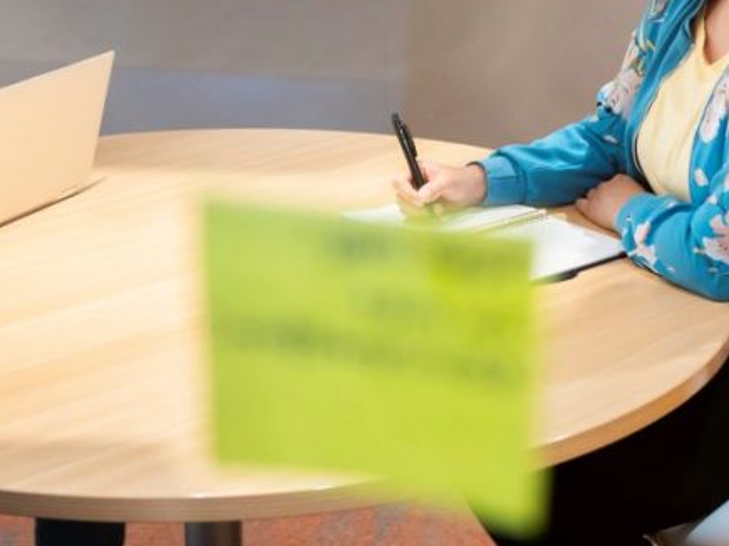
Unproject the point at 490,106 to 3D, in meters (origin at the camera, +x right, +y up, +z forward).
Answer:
(0.14, 0.19, 1.90)

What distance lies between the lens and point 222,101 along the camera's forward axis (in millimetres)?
1989

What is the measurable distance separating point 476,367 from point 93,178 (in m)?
0.84

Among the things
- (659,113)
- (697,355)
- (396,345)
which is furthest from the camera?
(659,113)

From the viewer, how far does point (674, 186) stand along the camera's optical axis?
176cm

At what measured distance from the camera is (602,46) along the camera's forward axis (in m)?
1.84

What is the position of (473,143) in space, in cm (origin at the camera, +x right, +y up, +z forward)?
(12, 15, 193)

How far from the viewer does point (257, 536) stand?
8.01 ft

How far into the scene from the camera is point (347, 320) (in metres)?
1.16

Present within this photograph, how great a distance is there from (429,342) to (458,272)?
0.07 meters

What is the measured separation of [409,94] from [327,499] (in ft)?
2.43

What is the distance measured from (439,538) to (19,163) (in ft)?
3.06

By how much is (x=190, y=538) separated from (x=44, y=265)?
0.38 m

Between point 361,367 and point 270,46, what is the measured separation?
2.62 feet

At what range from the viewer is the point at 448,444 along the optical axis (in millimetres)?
1215

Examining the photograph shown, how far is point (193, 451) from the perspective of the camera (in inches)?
50.7

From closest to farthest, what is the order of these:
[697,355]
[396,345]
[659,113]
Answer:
[396,345]
[697,355]
[659,113]

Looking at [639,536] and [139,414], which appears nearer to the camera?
[139,414]

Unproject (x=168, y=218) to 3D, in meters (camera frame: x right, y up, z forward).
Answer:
(-0.21, 0.06, 1.82)

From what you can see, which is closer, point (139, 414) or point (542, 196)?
point (139, 414)

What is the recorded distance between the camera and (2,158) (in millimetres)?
1724

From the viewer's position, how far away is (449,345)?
1.18m
